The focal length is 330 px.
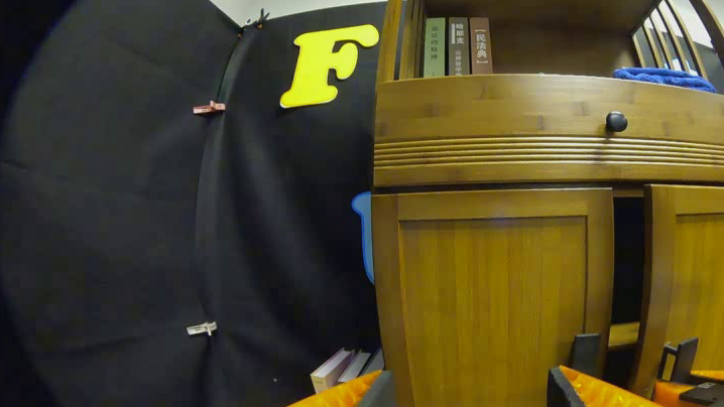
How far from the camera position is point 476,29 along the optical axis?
0.574 metres

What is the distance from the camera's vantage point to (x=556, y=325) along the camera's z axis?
296 mm

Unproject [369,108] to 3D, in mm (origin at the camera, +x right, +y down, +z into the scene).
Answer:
(8, -300, 875)

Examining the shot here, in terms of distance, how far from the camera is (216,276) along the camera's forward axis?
93.1 centimetres

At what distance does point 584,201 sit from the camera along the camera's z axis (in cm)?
29.2

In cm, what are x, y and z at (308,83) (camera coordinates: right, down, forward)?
(-19.0, -41.3, 93.4)

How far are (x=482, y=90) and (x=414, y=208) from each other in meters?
0.180

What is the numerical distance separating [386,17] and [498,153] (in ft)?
0.991

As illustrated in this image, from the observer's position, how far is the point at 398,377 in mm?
360

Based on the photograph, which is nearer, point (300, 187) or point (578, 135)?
point (578, 135)

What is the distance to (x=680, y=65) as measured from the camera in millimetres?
359

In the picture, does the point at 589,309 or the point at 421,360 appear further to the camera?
the point at 421,360

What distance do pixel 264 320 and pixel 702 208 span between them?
106.8 cm

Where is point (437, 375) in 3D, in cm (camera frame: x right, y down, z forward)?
(7.9, 24.7, 34.7)

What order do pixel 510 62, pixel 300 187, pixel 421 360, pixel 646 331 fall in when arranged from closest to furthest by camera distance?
pixel 646 331, pixel 421 360, pixel 510 62, pixel 300 187

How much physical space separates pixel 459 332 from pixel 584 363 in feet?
0.507

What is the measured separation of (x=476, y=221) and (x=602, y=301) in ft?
0.617

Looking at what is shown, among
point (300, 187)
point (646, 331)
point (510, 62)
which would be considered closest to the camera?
point (646, 331)

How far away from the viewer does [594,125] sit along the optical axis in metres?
0.289

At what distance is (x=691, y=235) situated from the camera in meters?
0.222

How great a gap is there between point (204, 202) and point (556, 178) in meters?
0.948

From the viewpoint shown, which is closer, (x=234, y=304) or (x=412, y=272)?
(x=412, y=272)

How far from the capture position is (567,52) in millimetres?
640
